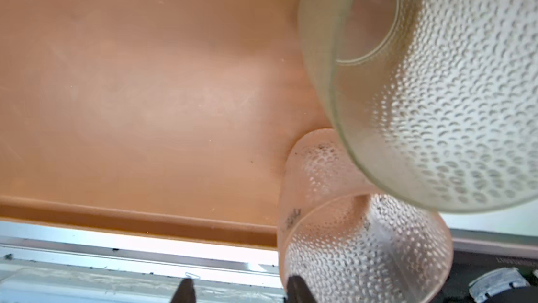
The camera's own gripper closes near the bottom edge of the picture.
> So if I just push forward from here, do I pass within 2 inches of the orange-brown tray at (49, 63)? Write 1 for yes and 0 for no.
0
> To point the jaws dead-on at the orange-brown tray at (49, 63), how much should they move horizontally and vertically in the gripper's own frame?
Shift 4.4 inches to the left and 1.0 inches up.
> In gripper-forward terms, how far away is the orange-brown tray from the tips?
5.0 inches ahead.
